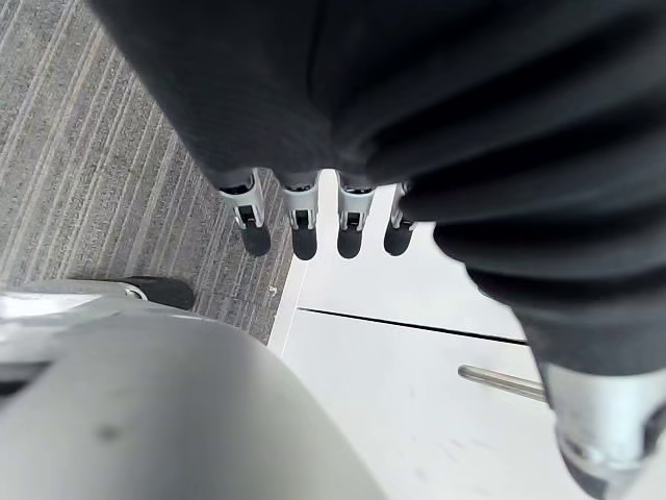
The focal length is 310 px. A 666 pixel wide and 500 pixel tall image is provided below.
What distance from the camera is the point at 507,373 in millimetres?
230

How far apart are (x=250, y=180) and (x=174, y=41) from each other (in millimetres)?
74

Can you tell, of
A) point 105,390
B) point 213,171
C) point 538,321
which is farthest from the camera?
point 105,390

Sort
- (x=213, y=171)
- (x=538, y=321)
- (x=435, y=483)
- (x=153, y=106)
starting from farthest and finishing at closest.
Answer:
(x=153, y=106) > (x=435, y=483) > (x=213, y=171) > (x=538, y=321)

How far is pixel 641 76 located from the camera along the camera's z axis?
0.127ft

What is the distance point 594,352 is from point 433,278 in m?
0.260

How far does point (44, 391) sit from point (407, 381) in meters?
0.269

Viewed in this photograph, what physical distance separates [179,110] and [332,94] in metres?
0.036

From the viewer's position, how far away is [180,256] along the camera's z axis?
57.4 centimetres

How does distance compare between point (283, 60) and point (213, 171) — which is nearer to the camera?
point (283, 60)

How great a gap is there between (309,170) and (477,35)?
0.186 feet

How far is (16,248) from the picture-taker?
45.9 centimetres

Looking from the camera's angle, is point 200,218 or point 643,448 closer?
point 643,448

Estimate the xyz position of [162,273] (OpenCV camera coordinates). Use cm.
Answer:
(-31.8, 2.5, 56.1)

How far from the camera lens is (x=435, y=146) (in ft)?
0.186

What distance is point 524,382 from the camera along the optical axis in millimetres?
215

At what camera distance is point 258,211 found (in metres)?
0.150

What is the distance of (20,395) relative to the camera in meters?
0.138

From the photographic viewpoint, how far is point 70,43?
1.578ft

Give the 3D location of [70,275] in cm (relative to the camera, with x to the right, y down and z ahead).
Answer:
(-42.6, 2.5, 49.5)

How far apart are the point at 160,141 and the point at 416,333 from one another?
1.770ft

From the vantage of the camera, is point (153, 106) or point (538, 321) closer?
point (538, 321)

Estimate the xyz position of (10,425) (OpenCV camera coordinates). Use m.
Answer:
(-0.130, 0.065, 0.121)
